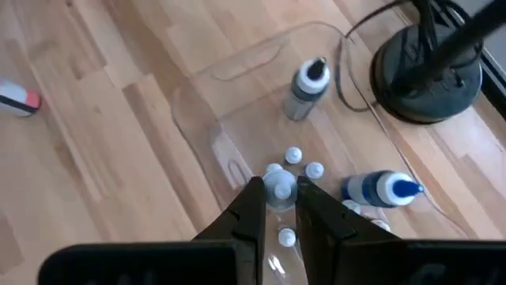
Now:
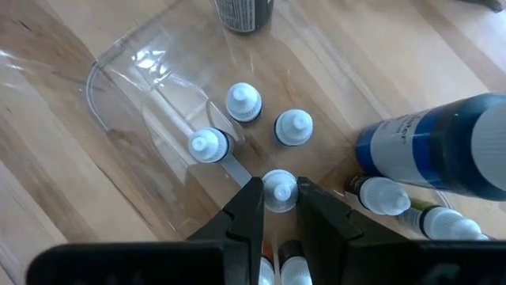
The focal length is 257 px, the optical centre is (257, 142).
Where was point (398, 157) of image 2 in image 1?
[358, 191]
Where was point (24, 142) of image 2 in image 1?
[172, 154]
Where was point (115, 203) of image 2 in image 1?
[214, 194]
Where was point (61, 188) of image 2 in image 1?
[186, 181]
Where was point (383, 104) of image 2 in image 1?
[359, 167]
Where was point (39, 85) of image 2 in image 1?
[185, 126]
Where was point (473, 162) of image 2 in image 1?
[378, 193]
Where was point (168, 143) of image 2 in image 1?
[246, 168]
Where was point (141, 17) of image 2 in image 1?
[244, 102]
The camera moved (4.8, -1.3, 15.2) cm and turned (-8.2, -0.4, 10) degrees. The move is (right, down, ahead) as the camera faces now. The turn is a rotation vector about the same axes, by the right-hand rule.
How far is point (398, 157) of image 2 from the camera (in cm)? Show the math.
Match in image 1: (358, 191)
Lens distortion: small
Without the rotation = (358, 191) rotated by (8.2, 0.4, -10) degrees = (363, 136)
Shift in x = 363 - 398 = -35 px
Pixels from centre = 363 - 257 = 106 px
Depth = (focal length × move right - pixels from centre × move ahead) / shift = (257 × 4.8 - 106 × 15.2) / (-35) = (1233.6 - 1611.2) / (-35) = -377.6 / (-35) = 10.8 cm
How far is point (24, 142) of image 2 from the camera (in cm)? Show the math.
Match in image 1: (172, 154)
Lens distortion: small
Without the rotation = (172, 154) rotated by (8.2, 0.4, -10) degrees = (174, 132)
Shift in x = 174 - 24 = 150 px
Pixels from centre = 174 - 257 = -83 px
Depth = (focal length × move right - pixels from centre × move ahead) / shift = (257 × 4.8 - (-83) × 15.2) / 150 = (1233.6 - (-1261.6)) / 150 = 2495.2 / 150 = 16.6 cm
